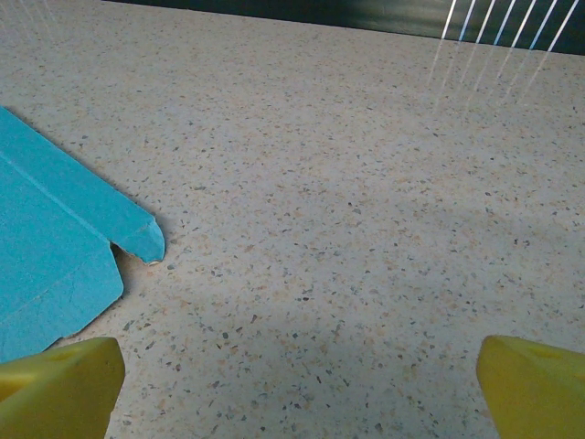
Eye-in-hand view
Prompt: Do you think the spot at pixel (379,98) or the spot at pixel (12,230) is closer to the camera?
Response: The spot at pixel (12,230)

